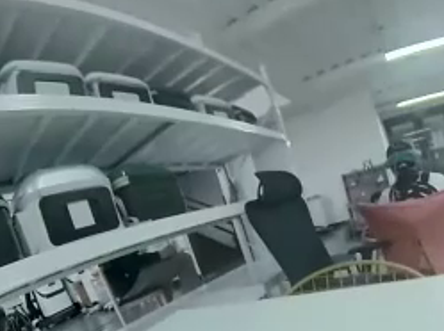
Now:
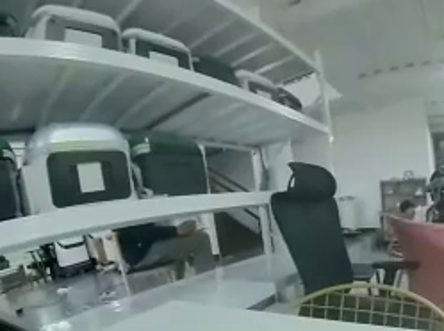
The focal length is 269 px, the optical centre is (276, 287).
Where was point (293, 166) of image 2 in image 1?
[259, 175]
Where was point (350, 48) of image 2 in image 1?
[290, 55]
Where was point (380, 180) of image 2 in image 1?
[342, 174]
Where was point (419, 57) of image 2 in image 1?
[358, 52]
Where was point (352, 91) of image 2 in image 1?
[299, 95]
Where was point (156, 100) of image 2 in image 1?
[124, 135]
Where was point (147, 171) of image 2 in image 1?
[129, 201]
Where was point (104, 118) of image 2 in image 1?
[79, 159]
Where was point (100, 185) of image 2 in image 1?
[91, 220]
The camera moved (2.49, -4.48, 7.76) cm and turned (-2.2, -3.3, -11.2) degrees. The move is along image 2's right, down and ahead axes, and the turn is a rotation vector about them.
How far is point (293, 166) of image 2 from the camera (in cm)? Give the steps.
In image 1: (259, 175)
Lens distortion: too large to triangulate
Depth by eye: about 107.3 cm
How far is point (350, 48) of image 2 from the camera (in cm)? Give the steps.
In image 1: (290, 55)
Lens distortion: too large to triangulate
Depth by eye: about 252.5 cm
